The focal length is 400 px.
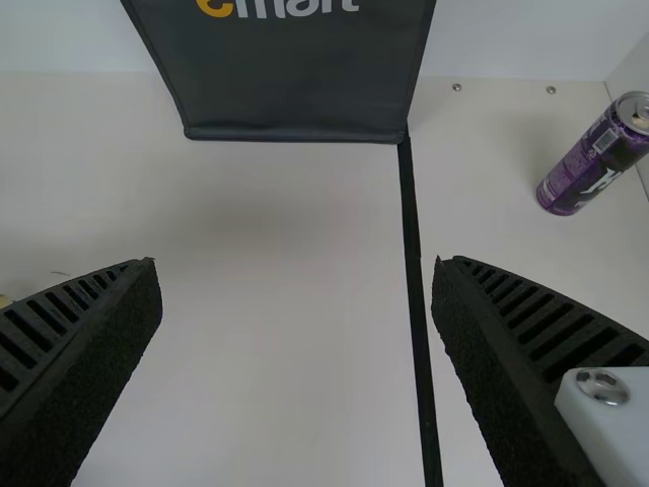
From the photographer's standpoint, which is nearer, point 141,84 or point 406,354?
point 406,354

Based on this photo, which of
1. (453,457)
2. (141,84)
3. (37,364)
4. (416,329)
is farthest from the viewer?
(141,84)

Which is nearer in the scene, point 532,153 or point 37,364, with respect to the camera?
point 37,364

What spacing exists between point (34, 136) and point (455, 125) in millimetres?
578

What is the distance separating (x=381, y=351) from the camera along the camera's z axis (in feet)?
1.388

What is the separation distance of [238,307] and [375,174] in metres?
0.241

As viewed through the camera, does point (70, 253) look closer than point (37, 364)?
No

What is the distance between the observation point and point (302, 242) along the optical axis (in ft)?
1.558

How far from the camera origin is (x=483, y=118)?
56.2cm

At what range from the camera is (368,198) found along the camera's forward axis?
0.502 m

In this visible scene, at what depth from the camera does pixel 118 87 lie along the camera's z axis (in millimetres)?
575

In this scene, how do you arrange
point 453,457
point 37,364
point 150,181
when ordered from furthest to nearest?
point 150,181, point 453,457, point 37,364

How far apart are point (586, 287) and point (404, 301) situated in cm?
21.6

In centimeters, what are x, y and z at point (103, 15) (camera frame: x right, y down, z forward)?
(-28.8, -29.5, 51.2)

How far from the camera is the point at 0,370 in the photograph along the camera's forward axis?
69mm

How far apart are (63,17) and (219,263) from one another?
38.9 cm

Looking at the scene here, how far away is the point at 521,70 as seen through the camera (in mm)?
584

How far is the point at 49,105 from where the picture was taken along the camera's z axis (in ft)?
1.835

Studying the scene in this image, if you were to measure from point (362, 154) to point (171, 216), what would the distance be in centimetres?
25.6

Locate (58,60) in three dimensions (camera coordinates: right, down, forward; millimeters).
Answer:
(-387, -265, 571)

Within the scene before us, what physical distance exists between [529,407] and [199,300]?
0.419m

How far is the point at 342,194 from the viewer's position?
1.656 ft

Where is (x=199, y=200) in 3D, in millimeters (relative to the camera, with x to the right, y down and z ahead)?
(-158, -53, 498)
